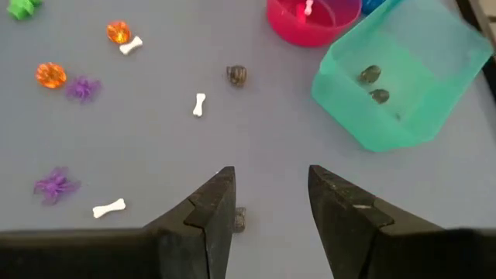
<question>If the white bone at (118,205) were pushed a little toward the right edge of the frame, would it get farther from the centre? Answer in JSON.</question>
<answer>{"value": "no"}</answer>
<question>Between the white bone and the image centre, which has the smaller pixel x-coordinate, the object or the centre? Answer in JSON.</question>
<answer>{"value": "the object"}</answer>
